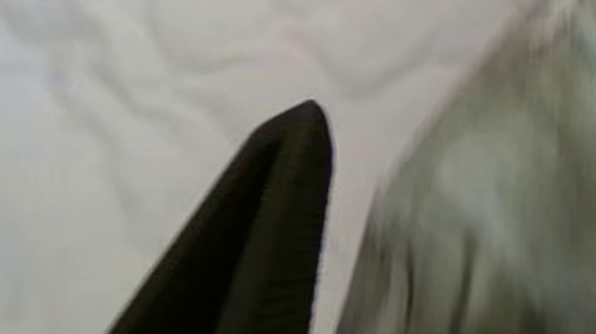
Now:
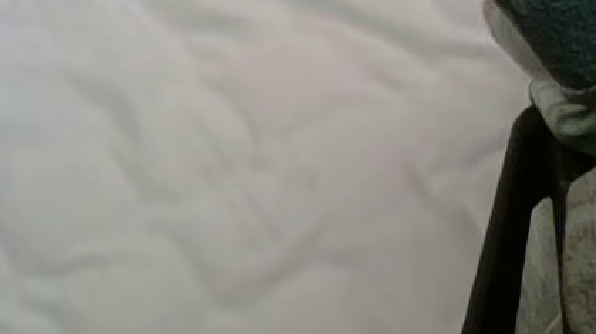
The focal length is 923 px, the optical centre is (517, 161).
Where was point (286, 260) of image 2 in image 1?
[404, 59]
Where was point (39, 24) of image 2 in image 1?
out of view
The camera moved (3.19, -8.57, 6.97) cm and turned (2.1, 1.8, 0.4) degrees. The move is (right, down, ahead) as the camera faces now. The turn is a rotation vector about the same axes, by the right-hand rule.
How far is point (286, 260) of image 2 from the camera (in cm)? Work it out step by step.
Match in image 1: (404, 59)
Lens distortion: small
Without the rotation = (404, 59) rotated by (-2.1, -1.8, -0.4) degrees = (374, 94)
Disparity in y = 94 − 260 = -166 px
Pixels from centre = 94 − 161 = -67 px
Depth = (focal length × move down − pixels from centre × move ahead) ÷ disparity = (923 × (-8.57) − (-67) × 6.97) ÷ (-166) = (-7910.11 − (-466.99)) ÷ (-166) = -7443.12 ÷ (-166) = 44.8 cm
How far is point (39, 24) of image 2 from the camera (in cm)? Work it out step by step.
Match in image 1: out of view, so can't triangulate
Depth ≈ 50.5 cm
